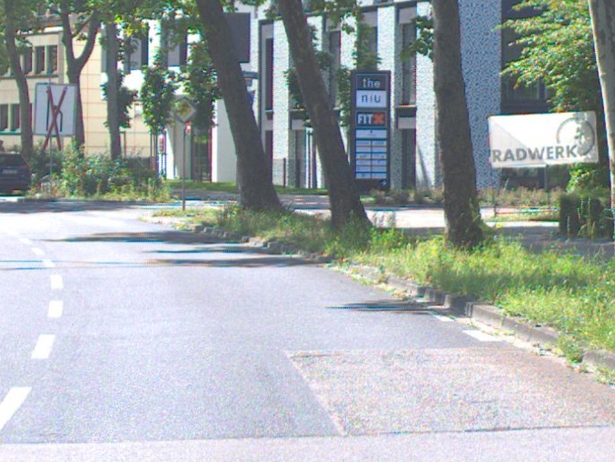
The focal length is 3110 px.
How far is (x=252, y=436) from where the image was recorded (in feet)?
51.6

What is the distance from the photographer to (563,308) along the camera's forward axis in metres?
25.2

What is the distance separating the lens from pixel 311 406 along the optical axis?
689 inches

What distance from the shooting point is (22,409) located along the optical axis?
17452 mm

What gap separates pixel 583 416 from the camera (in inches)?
645

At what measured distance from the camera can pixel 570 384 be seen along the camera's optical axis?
1859cm

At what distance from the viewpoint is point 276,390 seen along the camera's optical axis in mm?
18723

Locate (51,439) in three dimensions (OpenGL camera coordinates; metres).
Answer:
(-1.30, -1.05, -15.80)

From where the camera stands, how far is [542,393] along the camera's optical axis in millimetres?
17947

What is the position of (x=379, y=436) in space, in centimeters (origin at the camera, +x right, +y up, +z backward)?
(36, -102, -1562)

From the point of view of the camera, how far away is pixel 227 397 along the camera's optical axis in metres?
18.3

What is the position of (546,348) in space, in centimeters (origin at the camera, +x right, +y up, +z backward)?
(175, -86, -2273)
